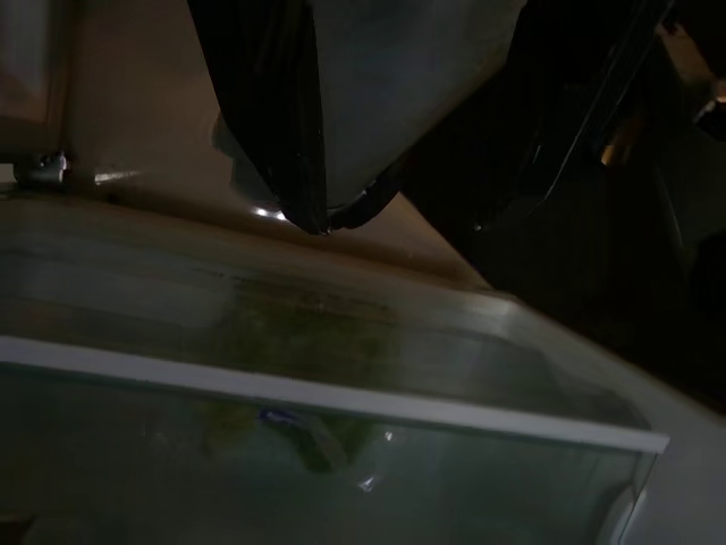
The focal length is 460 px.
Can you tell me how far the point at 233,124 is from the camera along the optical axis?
0.073m

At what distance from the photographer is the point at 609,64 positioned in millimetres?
62

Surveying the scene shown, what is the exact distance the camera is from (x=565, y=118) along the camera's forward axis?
0.222 ft

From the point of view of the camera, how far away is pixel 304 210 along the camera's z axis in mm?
83

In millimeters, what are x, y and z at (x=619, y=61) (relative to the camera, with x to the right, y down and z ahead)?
(35, -28, 62)

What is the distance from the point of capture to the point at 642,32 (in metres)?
0.062

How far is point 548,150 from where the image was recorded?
7.2cm

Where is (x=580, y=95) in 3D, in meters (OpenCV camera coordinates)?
(0.031, -0.024, 0.065)

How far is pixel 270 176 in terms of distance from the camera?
0.263ft

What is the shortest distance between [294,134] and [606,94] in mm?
47

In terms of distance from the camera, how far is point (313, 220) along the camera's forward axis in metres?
0.089

